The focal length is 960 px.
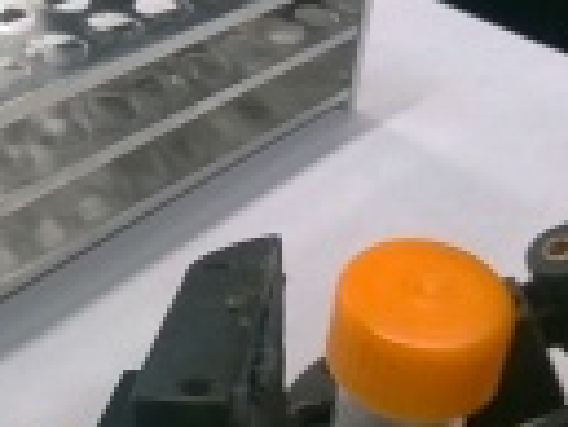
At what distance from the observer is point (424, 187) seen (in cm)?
39.1

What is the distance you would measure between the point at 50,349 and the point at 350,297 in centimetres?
20.9

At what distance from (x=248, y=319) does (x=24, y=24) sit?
0.797 feet

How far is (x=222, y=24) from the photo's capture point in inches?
13.11

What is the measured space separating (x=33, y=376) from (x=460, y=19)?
0.33 metres

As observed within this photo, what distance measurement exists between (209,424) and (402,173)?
1.076ft

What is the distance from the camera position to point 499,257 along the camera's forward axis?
0.36 m

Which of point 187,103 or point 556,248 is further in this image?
point 187,103

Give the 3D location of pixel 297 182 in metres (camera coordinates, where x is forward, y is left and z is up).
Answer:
(0.386, -0.006, 0.012)

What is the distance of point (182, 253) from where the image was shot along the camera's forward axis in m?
0.34

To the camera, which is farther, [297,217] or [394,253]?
[297,217]

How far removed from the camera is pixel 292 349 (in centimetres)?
30.7

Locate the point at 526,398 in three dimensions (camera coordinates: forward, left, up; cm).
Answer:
(13.1, -3.4, -2.6)

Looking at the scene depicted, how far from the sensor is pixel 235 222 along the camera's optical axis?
360mm

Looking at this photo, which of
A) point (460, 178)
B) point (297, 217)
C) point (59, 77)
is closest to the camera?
point (59, 77)

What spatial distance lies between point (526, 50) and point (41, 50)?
290mm

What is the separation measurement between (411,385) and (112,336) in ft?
0.69

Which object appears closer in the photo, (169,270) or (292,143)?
(169,270)

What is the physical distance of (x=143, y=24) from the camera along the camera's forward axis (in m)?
0.32

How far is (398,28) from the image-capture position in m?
0.51

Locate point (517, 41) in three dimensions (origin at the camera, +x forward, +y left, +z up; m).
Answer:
(0.512, -0.125, 0.091)

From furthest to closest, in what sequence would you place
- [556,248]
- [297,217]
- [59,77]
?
[297,217], [59,77], [556,248]

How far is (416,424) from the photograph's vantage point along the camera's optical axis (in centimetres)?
11.1
